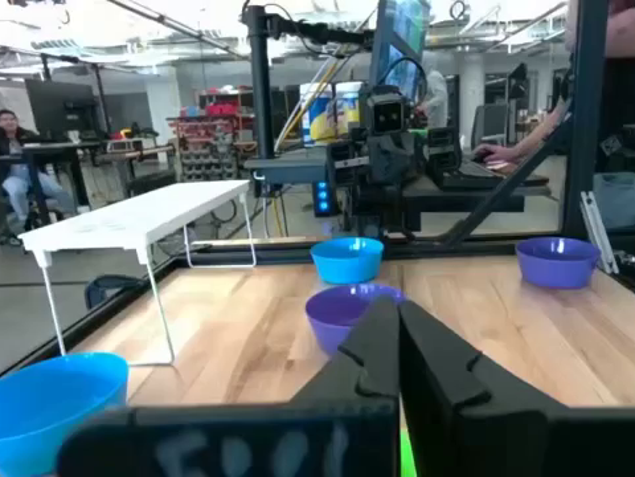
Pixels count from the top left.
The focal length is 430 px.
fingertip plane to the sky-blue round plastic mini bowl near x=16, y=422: 180 millimeters
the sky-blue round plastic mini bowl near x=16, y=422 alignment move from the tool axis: left: 296 millimeters, then down: 203 millimeters
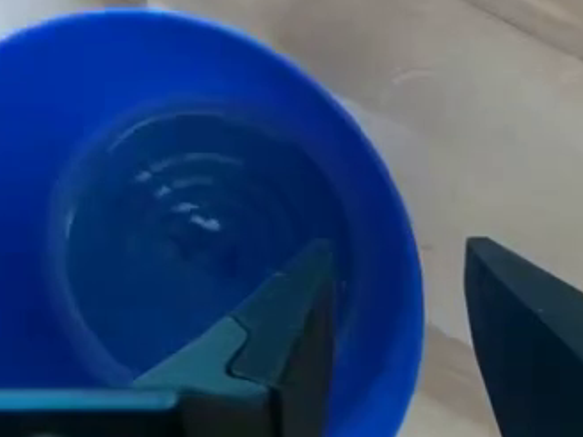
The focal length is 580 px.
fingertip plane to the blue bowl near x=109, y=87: 50 millimeters
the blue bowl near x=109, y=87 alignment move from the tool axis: left: 75 millimeters, then up: 24 millimeters
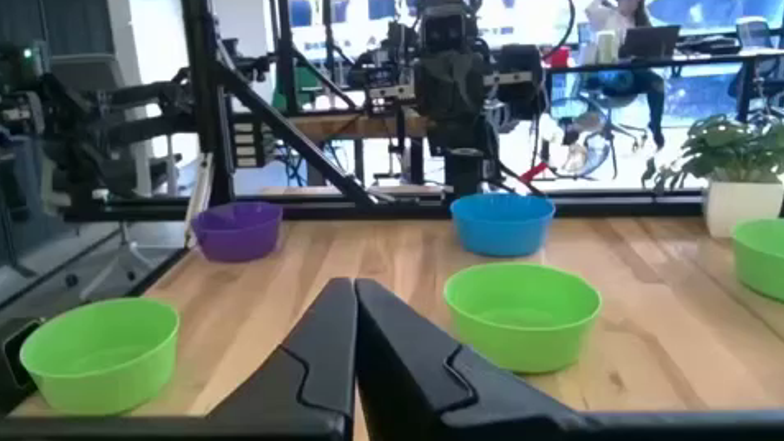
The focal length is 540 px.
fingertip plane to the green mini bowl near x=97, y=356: 291 millimeters
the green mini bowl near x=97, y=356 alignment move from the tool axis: left: 197 millimeters, then down: 217 millimeters
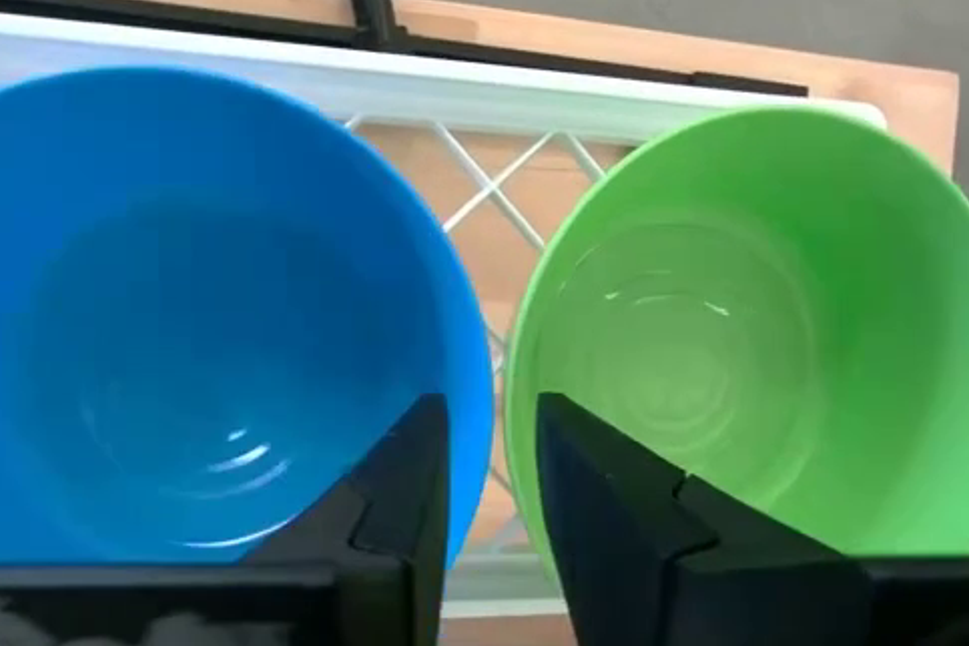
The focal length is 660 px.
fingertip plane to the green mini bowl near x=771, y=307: 63 millimeters
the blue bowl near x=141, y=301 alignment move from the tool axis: left: 78 millimeters, then up: 8 millimeters
